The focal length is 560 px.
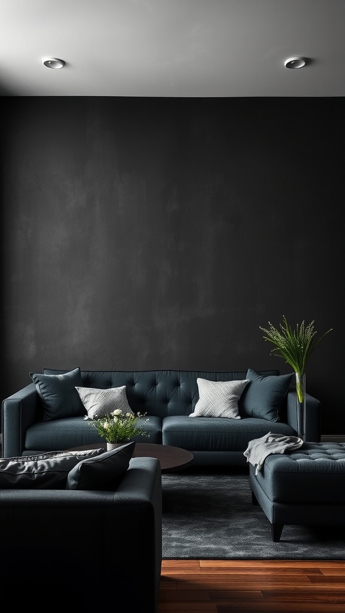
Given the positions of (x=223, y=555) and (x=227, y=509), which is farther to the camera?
(x=227, y=509)

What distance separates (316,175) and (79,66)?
98.8 inches

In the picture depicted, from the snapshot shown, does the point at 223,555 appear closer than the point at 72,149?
Yes

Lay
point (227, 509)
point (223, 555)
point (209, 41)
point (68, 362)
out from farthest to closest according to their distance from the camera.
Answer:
point (68, 362), point (209, 41), point (227, 509), point (223, 555)

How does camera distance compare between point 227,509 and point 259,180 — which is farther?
point 259,180

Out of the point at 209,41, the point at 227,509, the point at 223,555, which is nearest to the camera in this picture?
the point at 223,555

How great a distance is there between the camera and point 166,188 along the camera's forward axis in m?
5.68

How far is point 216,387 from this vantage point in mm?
5027

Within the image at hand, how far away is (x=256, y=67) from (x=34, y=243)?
2.69m

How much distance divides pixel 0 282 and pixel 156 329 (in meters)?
1.63

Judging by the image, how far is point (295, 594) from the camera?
8.45ft

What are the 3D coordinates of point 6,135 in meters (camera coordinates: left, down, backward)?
(1.67, -1.72, -5.66)

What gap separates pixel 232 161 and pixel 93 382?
2602 millimetres

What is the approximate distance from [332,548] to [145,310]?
308 cm

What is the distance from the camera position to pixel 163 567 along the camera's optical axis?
2869 millimetres

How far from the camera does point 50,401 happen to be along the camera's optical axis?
4.84 meters

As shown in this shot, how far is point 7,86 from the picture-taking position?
214 inches

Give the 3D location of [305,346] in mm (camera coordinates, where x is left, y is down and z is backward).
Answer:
(-1056, 317, -4465)

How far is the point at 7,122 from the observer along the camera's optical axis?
5.66 m

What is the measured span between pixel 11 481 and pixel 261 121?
15.2 feet

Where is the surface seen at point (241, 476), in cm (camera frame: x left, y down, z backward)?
(-57, 140, -463)

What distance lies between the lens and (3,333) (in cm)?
561

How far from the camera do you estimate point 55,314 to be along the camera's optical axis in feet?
18.4
